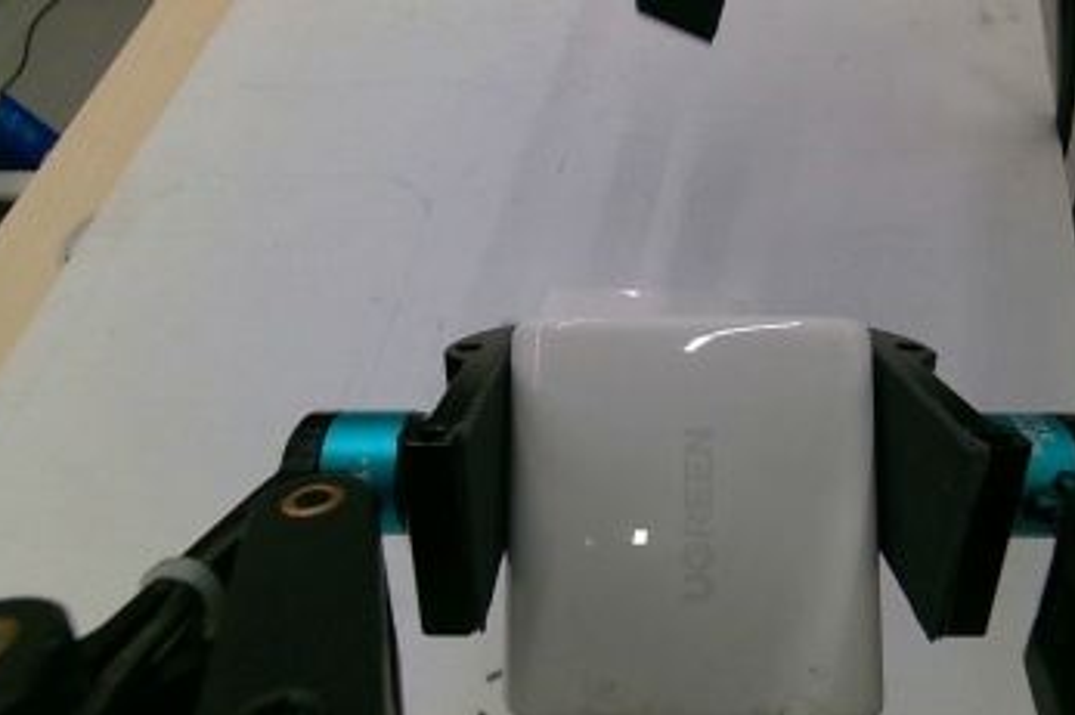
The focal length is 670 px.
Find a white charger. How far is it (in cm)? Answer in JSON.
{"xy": [689, 518], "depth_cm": 9.2}
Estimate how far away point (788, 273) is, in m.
0.297
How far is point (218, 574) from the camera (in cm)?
7.0
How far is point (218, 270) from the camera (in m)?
0.345
